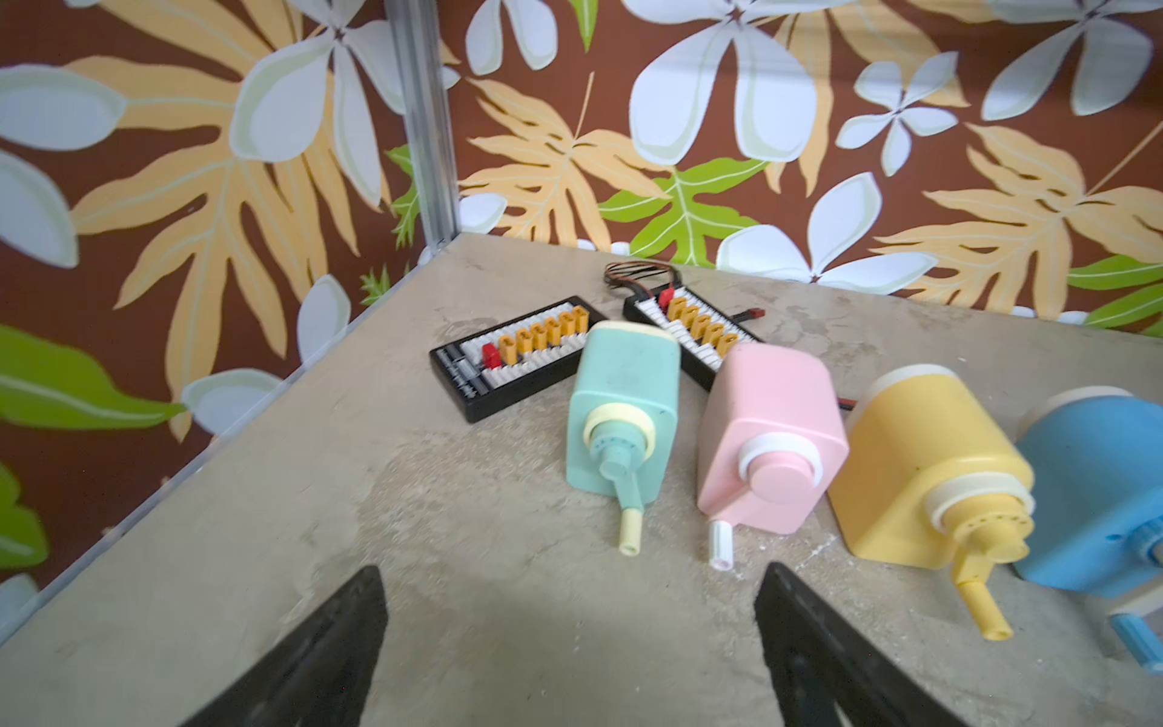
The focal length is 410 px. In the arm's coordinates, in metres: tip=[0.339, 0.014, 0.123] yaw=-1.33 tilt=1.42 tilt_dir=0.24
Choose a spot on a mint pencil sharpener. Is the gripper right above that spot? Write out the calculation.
Mint pencil sharpener: at (619, 410)
Going straight down, the gripper lands: below the image
Offset right in the image ~ 0.021 m
Offset up in the image ~ 0.095 m
Image right, in the arm's axes = (cos(yaw), sin(yaw)) = (cos(-1.33), sin(-1.33)) = (0.238, -0.971)
Image up, in the arm's axes = (-sin(yaw), cos(yaw)) = (0.971, 0.238)
Move = offset right * image right + offset up * image up = 0.021 * (0.238, -0.971) + 0.095 * (0.971, 0.238) = (0.097, 0.002) m
New position = tip + move = (0.339, 0.014) + (0.097, 0.002) = (0.436, 0.016) m
Distance to move = sqrt(0.097**2 + 0.002**2) = 0.097 m
Lined up (within 0.02 m)? 0.097 >= 0.02, so no
